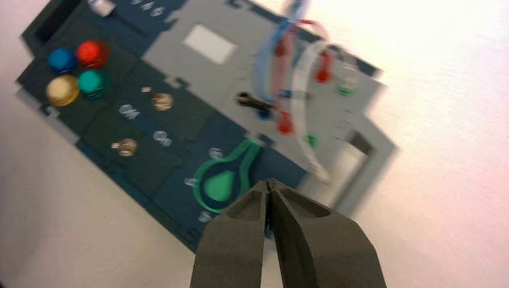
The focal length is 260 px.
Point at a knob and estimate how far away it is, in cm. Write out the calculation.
Position in the image: (224, 183)
Edges: (204, 184), (233, 186)
Size in pixels = √((233 - 204)² + (186 - 184)²) = 29 px
Physical size ≈ 2.3 cm
Distance from the camera = focal length × physical size / size in pixels = 260 × 2.3 / 29 = 20.6 cm
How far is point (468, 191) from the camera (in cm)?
26.7
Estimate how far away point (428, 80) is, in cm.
29.5
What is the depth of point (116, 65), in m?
0.26
